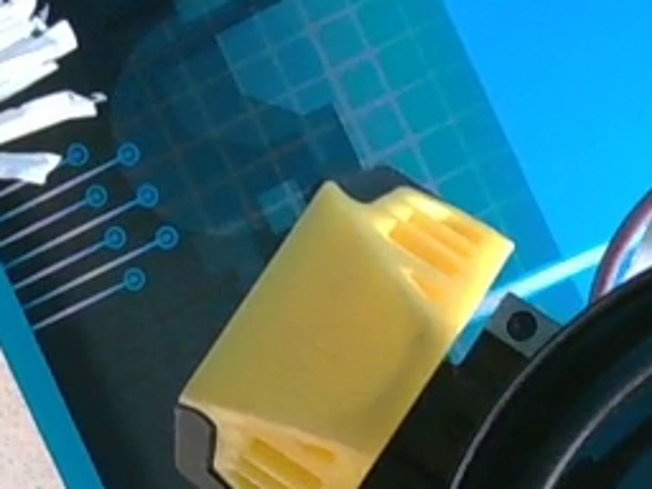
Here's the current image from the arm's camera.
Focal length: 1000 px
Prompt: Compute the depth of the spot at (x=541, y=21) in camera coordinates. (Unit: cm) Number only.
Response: 73.5

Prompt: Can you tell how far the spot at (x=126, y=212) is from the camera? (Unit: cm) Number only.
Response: 81.7

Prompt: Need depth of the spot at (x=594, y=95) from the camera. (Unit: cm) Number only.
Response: 72.5

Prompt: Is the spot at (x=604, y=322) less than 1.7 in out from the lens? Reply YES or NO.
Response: NO

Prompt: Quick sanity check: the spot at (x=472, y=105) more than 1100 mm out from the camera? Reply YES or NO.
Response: NO

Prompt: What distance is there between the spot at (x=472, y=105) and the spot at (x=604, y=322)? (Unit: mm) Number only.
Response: 676

